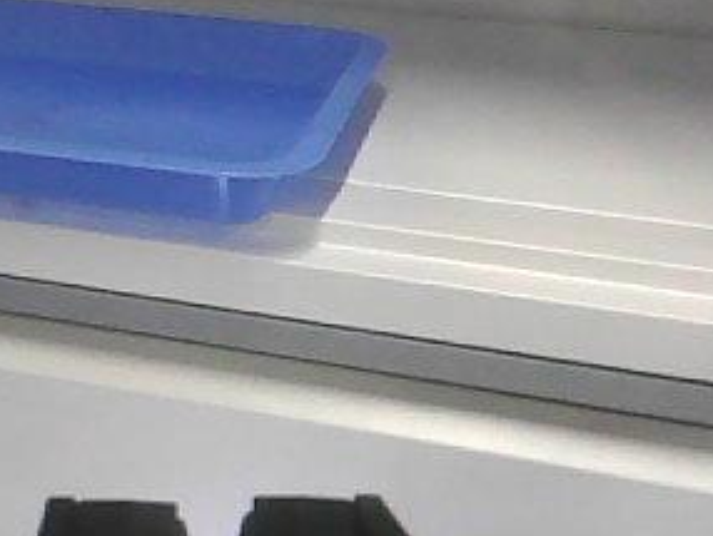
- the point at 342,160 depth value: 583 millimeters
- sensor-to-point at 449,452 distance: 497 millimeters
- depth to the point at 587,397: 484 millimeters
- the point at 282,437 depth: 509 millimeters
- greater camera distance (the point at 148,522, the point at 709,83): The point at 709,83
